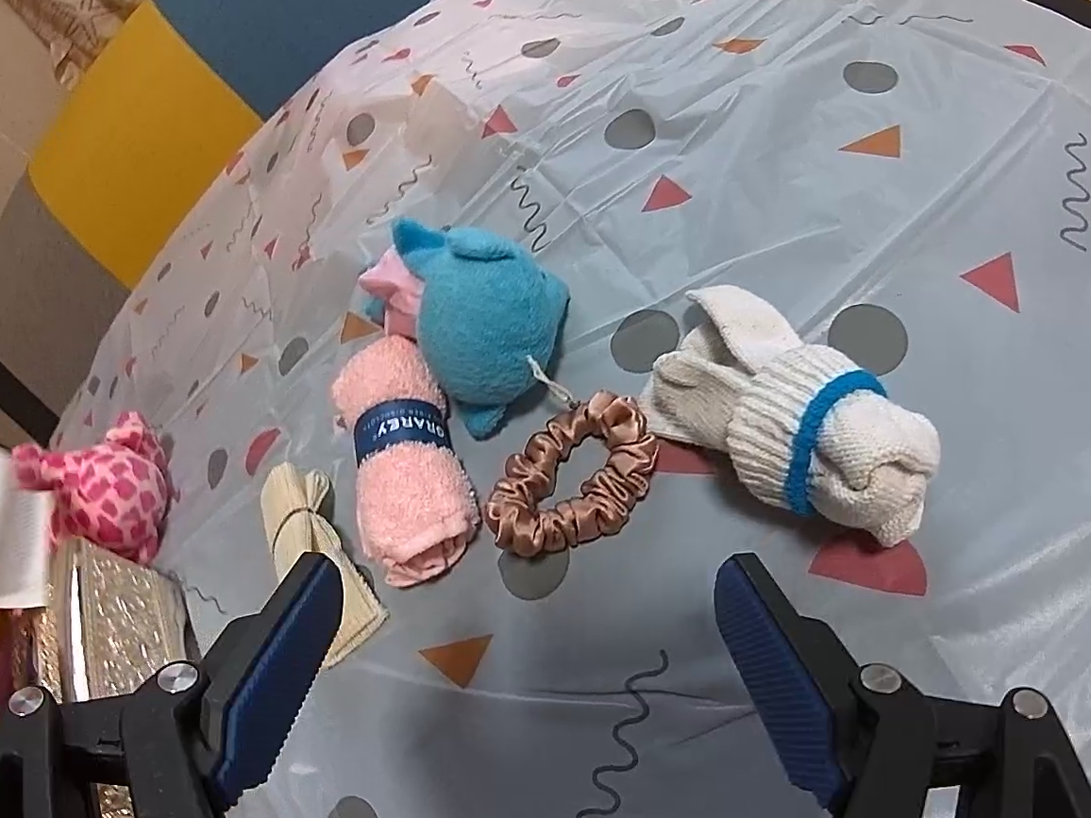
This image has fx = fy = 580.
Query: If I nudge the pink spotted plush at (x=112, y=491) away from the brown scrunchie, which way does it travel in the photo, right or left?
Result: left
Query: Were the wrist camera rolled upside down about its lens axis, would the pink spotted plush at (x=112, y=491) show up to the right or left of the brown scrunchie?
Result: right
Query: Lowering the maximum range of a depth filter until one of the pink spotted plush at (x=112, y=491) or the brown scrunchie is dropped, which goes first?
Result: the pink spotted plush
Query: If the photo is cropped starting at the lower edge, would the blue plush at (x=490, y=312) be removed before the brown scrunchie?
Result: no
